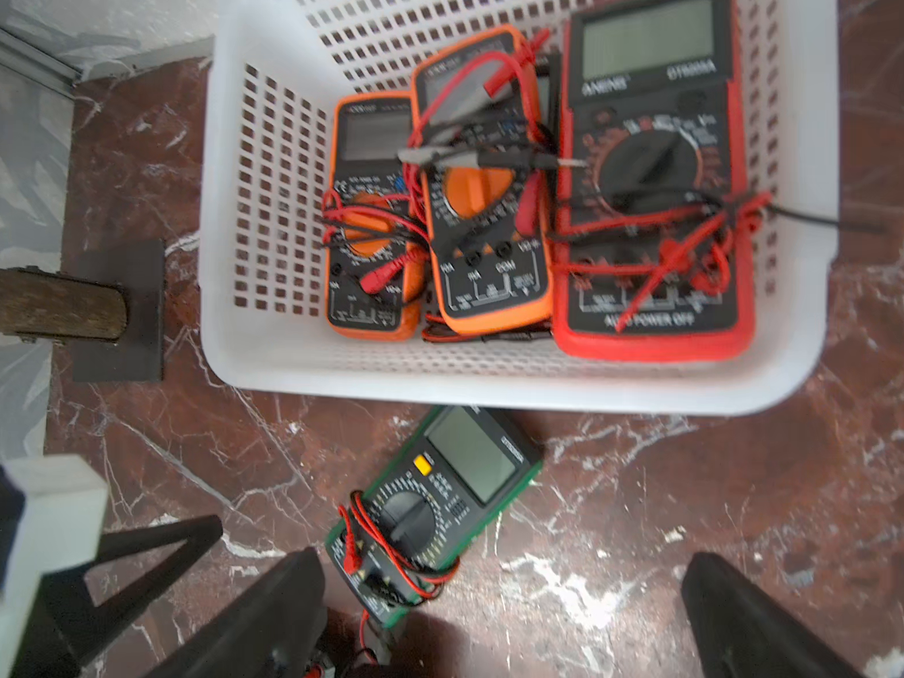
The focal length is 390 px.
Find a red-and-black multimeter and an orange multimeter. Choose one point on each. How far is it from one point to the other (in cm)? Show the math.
Red-and-black multimeter: pixel (652, 104), depth ~ 19.1 cm
Orange multimeter: pixel (369, 245), depth ~ 29.2 cm
Offset across the image ~ 17.8 cm
Depth offset = 29.2 - 19.1 = 10.1 cm
Distance = sqrt(offset across the image**2 + depth offset**2) = sqrt(17.8**2 + 10.1**2) = 20.5 cm
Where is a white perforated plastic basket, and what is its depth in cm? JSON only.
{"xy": [300, 53], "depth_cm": 29.5}
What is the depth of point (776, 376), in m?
0.165
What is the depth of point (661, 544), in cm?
27.1
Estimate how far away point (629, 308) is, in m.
0.165
